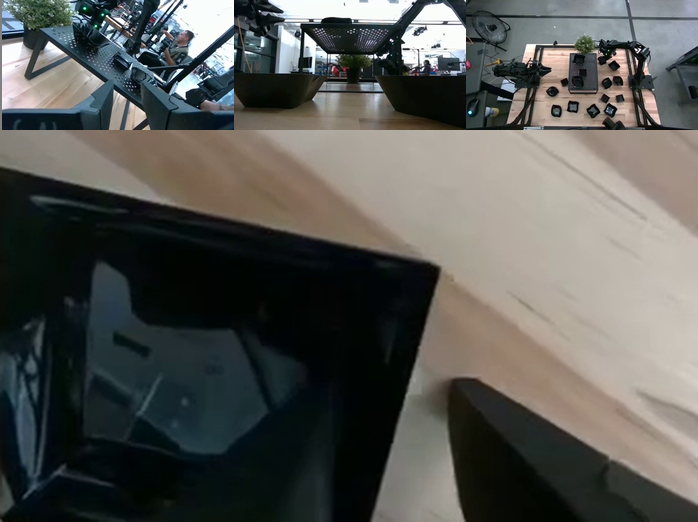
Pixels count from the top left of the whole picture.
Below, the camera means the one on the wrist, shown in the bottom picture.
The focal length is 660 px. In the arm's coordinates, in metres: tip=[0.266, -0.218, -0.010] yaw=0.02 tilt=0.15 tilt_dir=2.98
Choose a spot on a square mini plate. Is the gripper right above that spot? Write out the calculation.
Square mini plate: at (184, 381)
Going straight down, the gripper lands at: (402, 394)
Error right in the picture ~ -0.038 m
Error up in the picture ~ 0.001 m
Picture right, in the arm's axes = (cos(yaw), sin(yaw)) = (cos(0.02), sin(0.02)) = (1.000, 0.020)
Picture up, in the arm's axes = (-sin(yaw), cos(yaw)) = (-0.020, 1.000)
Move = error right * picture right + error up * picture up = -0.038 * (1.000, 0.020) + 0.001 * (-0.020, 1.000) = (-0.038, 0.000) m
New position = tip + move = (0.266, -0.218) + (-0.038, 0.000) = (0.228, -0.218) m
Distance to move = sqrt((-0.038)**2 + 0.000**2) = 0.038 m
Lined up (within 0.02 m)? 0.038 >= 0.02, so no
